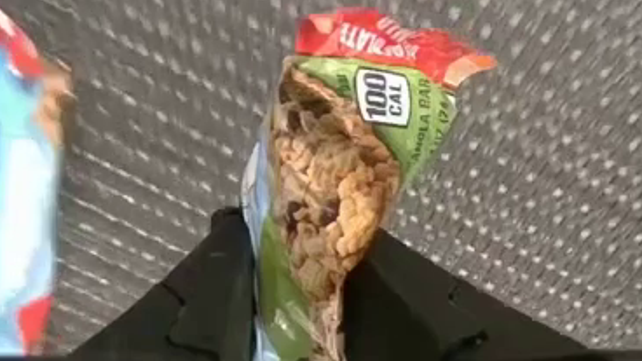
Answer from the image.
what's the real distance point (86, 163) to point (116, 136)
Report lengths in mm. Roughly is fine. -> approx. 12 mm
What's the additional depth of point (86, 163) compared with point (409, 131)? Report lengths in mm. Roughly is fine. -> approx. 77 mm
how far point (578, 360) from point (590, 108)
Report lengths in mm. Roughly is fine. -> approx. 145 mm
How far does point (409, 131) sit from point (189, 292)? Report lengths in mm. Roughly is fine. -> approx. 39 mm
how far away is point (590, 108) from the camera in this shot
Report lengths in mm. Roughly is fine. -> approx. 174 mm
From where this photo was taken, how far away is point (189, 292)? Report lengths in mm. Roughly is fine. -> approx. 71 mm
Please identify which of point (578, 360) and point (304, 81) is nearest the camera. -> point (578, 360)
